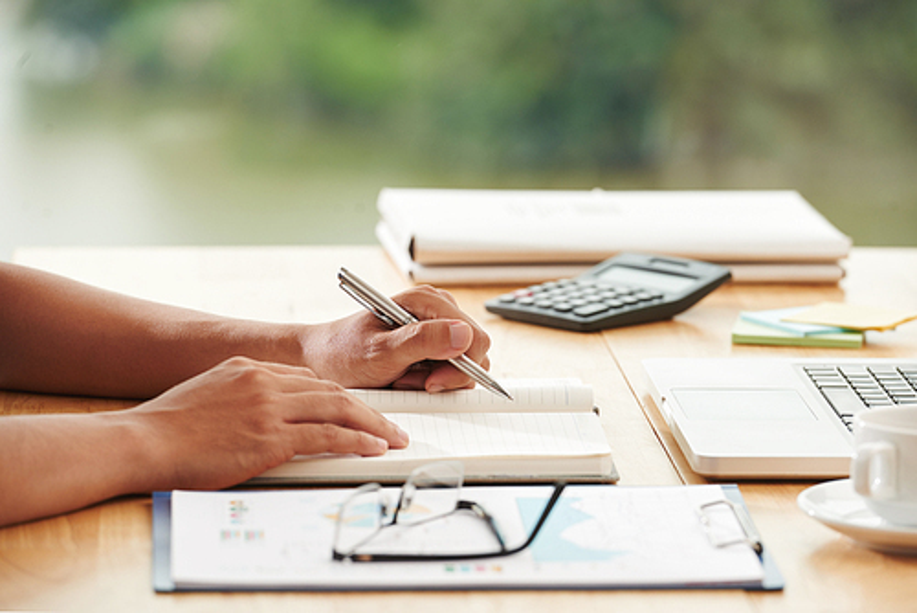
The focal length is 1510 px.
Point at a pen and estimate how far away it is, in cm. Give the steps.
Pixel: (408, 318)
Edge pixels: (338, 274), (512, 399)
Apparent span = √((512 - 338)² + (399 - 274)²) = 214 px
Real span ≈ 12.9 cm
Distance from the camera = focal length × real span / apparent span = 1510 × 12.9 / 214 = 91.0 cm
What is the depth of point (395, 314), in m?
0.917
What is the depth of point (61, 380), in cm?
93.8
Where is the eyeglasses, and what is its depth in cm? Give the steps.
Pixel: (419, 511)
Edge pixels: (338, 522), (556, 501)
Apparent span = √((556 - 338)² + (522 - 501)²) = 219 px
Real span ≈ 10.9 cm
Distance from the camera = focal length × real span / apparent span = 1510 × 10.9 / 219 = 75.2 cm
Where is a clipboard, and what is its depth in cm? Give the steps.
Pixel: (169, 584)
Edge pixels: (153, 562), (774, 562)
Apparent span = 774 - 153 = 621 px
Real span ≈ 29.9 cm
Distance from the camera = focal length × real span / apparent span = 1510 × 29.9 / 621 = 72.7 cm
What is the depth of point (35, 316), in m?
0.954
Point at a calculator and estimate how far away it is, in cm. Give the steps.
Pixel: (615, 294)
Edge pixels: (486, 309), (729, 274)
Apparent span = √((729 - 486)² + (309 - 274)²) = 246 px
Real span ≈ 18.8 cm
Distance from the camera = focal length × real span / apparent span = 1510 × 18.8 / 246 = 115.4 cm
